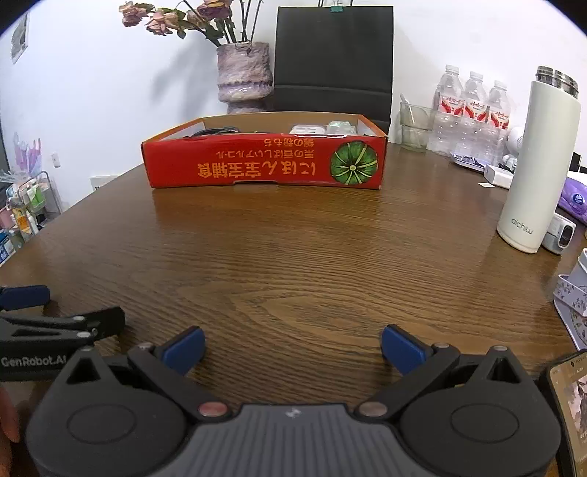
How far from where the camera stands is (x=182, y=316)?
0.17m

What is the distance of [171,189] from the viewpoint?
338 millimetres

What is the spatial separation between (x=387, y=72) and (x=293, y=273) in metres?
0.45

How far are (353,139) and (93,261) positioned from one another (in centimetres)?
30.3

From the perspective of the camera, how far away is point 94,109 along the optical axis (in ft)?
2.43

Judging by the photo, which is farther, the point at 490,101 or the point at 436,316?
the point at 490,101

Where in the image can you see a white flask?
[535,165]

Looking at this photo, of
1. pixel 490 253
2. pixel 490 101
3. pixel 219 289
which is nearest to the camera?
pixel 219 289

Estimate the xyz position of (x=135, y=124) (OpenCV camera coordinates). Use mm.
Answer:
(-561, -486, 746)

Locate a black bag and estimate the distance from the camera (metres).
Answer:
(334, 59), 0.424 metres

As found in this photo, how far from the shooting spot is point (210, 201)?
0.30 m

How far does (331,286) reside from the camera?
0.616 feet

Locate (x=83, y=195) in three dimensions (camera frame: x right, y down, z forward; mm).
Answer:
(-1074, -343, 1047)

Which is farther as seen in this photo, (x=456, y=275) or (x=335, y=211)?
(x=335, y=211)

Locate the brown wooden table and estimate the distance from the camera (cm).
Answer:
(294,248), 22.3 cm

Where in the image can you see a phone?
(572, 411)

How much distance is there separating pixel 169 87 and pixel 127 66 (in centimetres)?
23.2

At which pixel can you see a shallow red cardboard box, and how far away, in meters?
(265, 160), 0.306 meters

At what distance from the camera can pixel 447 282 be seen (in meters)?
0.19

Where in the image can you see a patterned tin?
(572, 304)

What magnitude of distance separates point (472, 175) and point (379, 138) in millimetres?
281

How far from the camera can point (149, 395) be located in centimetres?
5.4

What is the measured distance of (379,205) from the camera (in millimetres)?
290
